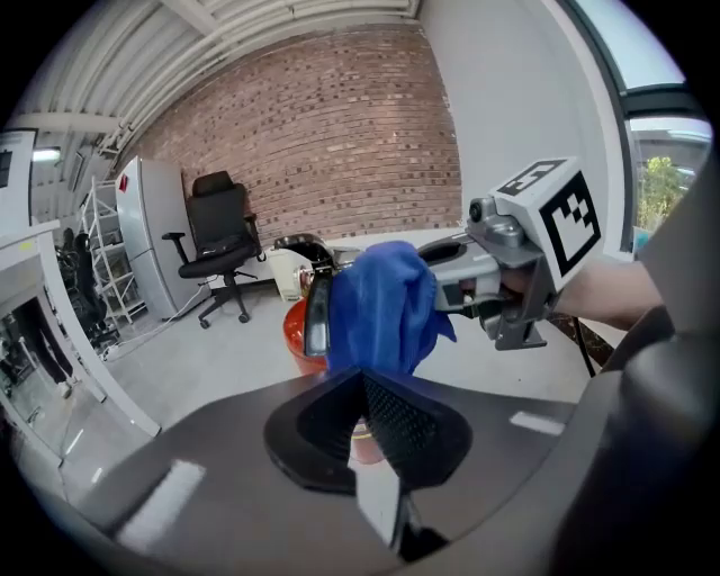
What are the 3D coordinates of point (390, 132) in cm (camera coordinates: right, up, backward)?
(25.8, 120.2, -105.1)

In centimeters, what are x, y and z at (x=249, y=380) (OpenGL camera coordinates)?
(-42.8, -37.8, -54.9)

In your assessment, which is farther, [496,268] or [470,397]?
[496,268]

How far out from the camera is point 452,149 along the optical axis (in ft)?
3.516

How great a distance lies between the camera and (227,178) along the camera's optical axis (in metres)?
1.060

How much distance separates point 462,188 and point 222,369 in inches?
79.00

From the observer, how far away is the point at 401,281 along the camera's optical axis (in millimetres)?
98

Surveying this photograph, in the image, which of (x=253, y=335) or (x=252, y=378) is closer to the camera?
(x=252, y=378)

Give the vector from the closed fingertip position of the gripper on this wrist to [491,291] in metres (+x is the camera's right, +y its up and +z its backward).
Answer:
(0.094, 0.048, -0.001)

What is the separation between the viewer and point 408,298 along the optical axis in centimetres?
10.3

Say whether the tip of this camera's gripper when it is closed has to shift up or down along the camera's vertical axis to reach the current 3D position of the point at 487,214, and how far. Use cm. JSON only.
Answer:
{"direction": "up", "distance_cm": 11.3}

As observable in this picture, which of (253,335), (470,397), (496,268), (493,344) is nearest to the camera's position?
(470,397)

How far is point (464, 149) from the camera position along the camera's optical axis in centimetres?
100.0

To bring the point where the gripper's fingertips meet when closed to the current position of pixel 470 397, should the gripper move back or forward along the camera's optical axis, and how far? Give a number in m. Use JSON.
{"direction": "back", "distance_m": 0.056}

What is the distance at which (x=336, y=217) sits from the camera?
1331mm

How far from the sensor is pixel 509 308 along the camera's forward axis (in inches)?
4.44

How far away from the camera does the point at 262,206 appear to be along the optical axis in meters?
1.294

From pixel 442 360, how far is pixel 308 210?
4.500 feet

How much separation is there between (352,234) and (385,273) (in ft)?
4.423

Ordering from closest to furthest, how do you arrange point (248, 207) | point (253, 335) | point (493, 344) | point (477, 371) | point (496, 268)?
point (496, 268), point (477, 371), point (493, 344), point (253, 335), point (248, 207)

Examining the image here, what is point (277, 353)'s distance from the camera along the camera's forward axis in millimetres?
690

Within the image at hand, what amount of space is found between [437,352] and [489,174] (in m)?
1.176

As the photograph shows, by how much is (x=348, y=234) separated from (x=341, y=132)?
843mm

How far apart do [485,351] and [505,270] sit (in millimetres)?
632

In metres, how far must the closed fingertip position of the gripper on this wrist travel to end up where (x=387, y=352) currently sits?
0.025

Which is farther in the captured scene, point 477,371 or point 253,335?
point 253,335

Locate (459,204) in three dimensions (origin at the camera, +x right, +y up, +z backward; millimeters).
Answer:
(872, 697, -1251)
